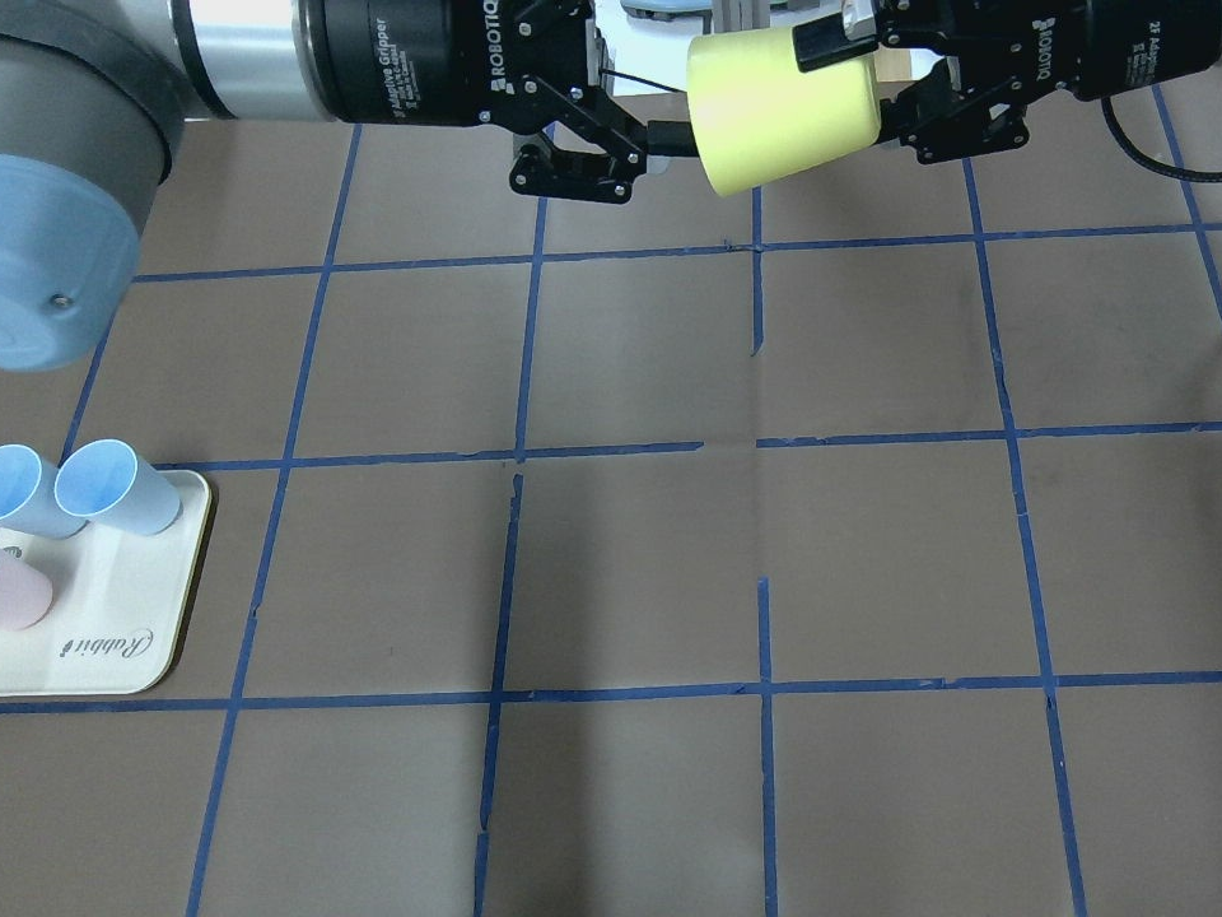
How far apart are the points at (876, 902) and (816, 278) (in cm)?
60.1
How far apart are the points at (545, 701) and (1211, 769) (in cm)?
57.0
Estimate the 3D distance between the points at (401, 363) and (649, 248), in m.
0.294
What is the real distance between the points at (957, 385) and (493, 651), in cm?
51.8
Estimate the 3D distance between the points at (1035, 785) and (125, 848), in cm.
77.4
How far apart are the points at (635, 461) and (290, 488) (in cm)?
35.1
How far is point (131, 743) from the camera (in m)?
0.797
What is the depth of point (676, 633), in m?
0.807
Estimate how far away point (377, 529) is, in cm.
86.9
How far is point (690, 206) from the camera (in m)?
1.007
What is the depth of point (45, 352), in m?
0.318
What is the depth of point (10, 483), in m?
0.864
